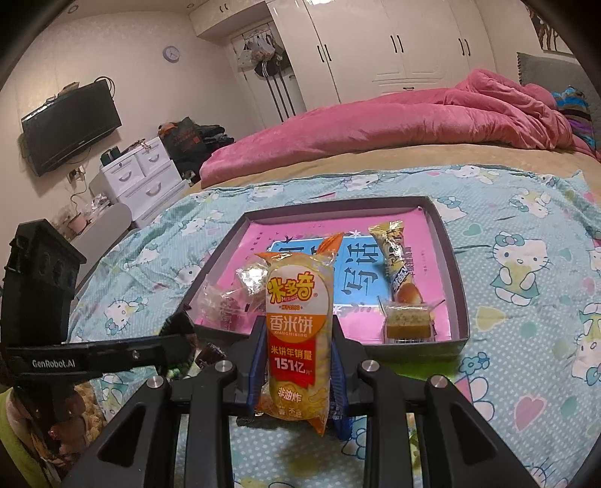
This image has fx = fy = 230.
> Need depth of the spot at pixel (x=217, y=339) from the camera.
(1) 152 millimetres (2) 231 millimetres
(2)
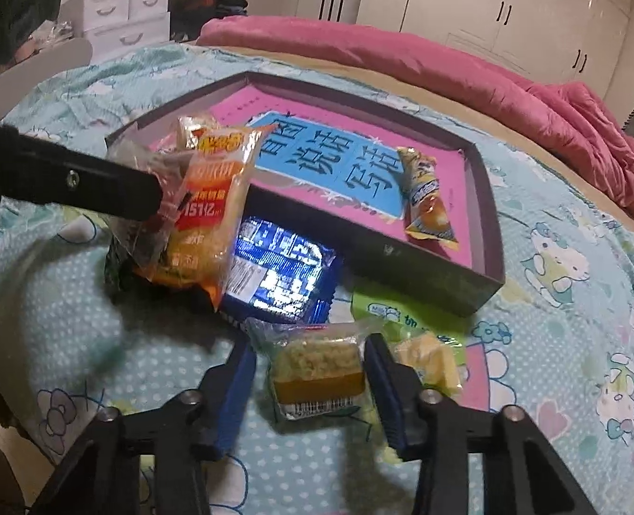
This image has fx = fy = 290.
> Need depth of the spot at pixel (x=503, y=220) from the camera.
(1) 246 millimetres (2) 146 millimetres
(1)
